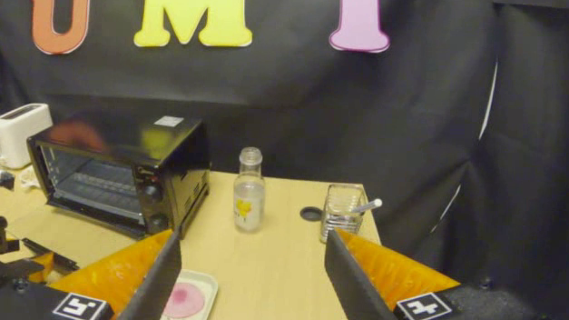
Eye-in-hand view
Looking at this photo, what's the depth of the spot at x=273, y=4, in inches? 24.6 inches
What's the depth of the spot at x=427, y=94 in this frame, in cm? 71.2 centimetres
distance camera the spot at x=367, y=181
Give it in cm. 84.5 centimetres
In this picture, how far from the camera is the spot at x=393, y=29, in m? 0.639 metres
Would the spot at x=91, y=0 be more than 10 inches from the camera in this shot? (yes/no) yes
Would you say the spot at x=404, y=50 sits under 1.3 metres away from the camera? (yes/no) yes
